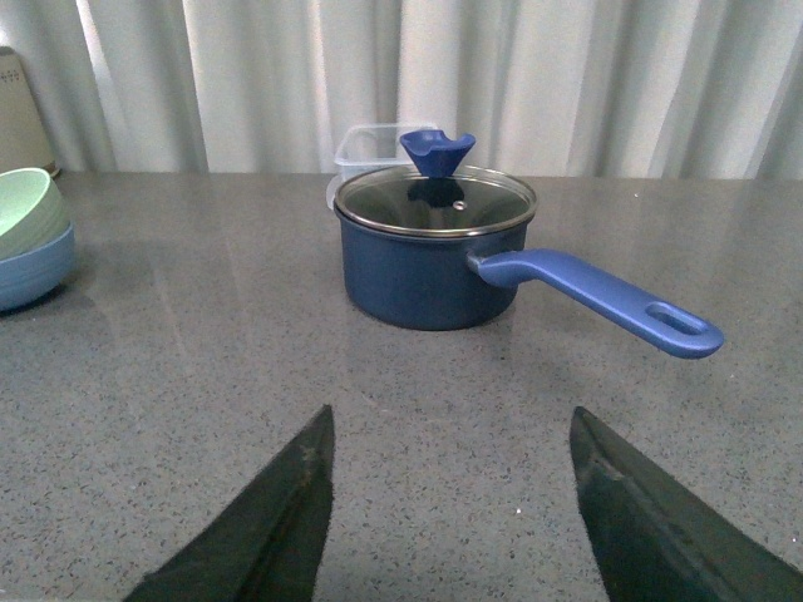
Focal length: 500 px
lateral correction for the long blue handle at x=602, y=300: 9.9 cm right.
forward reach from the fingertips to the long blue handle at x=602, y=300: 15.7 cm.
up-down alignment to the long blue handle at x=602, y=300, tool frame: 6.0 cm down.
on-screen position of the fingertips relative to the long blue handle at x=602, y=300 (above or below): Below.
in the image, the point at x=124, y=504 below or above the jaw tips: Below.
